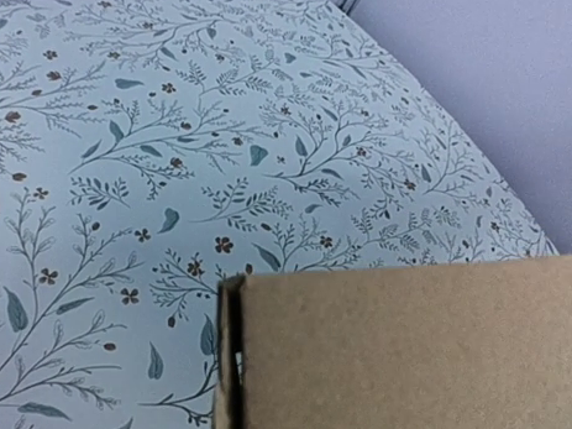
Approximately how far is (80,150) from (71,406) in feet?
0.725

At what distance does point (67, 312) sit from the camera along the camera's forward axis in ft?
0.854

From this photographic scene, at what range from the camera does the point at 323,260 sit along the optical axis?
38.8 cm

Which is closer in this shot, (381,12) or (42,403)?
(42,403)

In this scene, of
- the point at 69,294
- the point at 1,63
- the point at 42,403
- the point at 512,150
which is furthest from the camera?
the point at 512,150

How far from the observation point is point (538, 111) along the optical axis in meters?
0.640

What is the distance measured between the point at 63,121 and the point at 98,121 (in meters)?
0.034

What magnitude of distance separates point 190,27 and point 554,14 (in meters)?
0.592

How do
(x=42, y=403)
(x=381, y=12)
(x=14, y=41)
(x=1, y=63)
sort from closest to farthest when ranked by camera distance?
1. (x=42, y=403)
2. (x=1, y=63)
3. (x=14, y=41)
4. (x=381, y=12)

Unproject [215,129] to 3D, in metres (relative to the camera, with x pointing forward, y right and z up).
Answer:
(0.429, -0.073, 0.089)

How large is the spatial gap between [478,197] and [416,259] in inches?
8.57

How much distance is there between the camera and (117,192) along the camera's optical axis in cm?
33.4

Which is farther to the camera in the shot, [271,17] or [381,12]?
[381,12]

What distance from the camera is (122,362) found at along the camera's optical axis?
25.8cm

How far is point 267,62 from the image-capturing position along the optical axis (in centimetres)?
55.2

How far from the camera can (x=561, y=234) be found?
2.141 ft

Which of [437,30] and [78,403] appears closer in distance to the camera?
[78,403]

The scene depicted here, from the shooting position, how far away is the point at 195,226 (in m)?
0.349

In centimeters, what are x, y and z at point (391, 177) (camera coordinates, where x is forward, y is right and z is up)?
(51.2, 13.1, 4.6)

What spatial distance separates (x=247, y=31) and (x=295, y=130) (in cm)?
20.9

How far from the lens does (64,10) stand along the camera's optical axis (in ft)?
1.470

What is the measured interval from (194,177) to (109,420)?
22.5 cm

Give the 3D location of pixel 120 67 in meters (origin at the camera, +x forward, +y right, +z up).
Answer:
(0.425, -0.182, 0.166)
